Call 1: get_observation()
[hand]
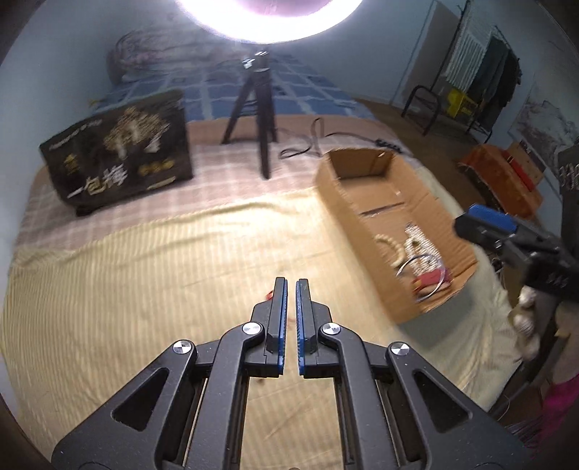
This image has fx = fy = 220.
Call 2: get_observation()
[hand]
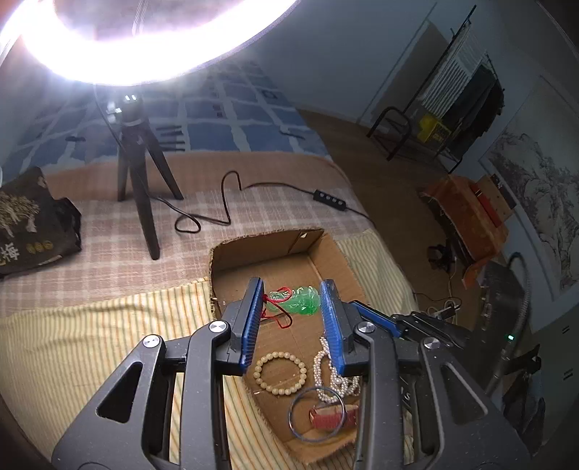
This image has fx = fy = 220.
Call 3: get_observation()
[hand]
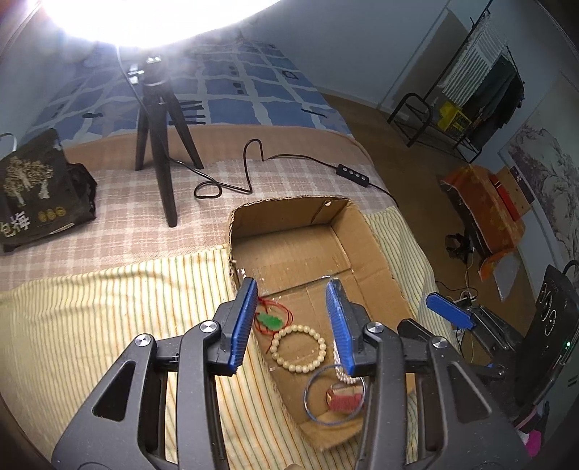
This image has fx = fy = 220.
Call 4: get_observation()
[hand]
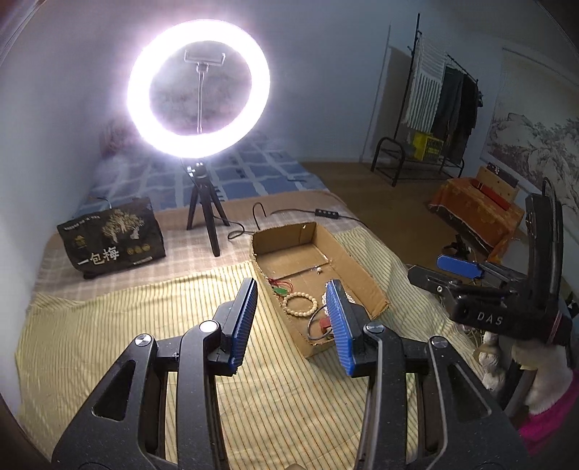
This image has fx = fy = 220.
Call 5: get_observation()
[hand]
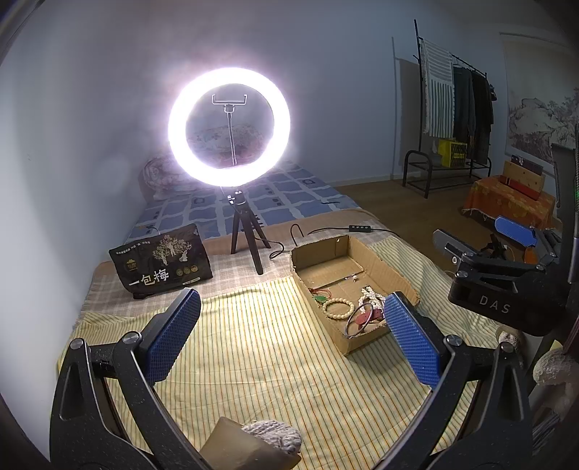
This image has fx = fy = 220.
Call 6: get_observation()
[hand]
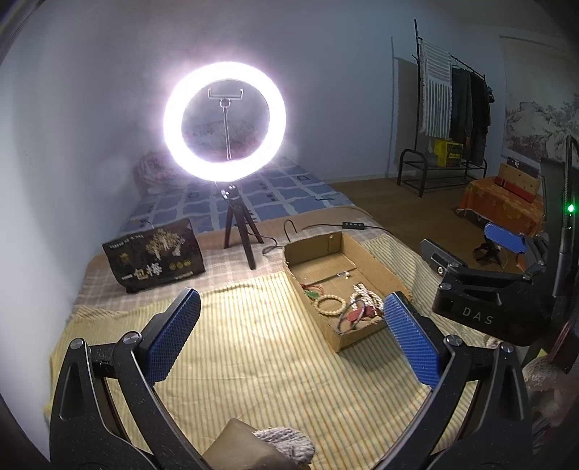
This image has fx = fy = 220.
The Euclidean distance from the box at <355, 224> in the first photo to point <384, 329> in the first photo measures 13.8 centimeters.
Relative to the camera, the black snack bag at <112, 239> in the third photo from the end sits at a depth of 35.5 centimeters.
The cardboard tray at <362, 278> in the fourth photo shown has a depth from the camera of 40.8 centimeters.
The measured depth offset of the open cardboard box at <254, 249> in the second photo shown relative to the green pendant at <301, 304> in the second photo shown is 16.0 centimeters.
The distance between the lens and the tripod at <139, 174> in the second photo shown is 19.8 centimeters.
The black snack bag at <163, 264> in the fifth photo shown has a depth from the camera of 46.2 centimeters.
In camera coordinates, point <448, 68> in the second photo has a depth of 103.4 centimeters.
